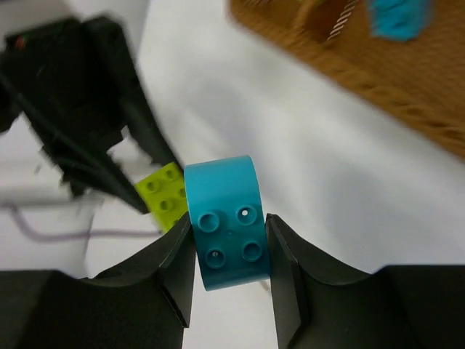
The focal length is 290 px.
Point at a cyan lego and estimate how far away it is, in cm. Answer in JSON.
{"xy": [221, 187], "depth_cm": 12.6}
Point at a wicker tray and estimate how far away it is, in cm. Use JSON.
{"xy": [414, 79], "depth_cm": 22.5}
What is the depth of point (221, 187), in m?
0.126
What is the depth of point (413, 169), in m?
0.230
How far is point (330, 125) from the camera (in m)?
0.286
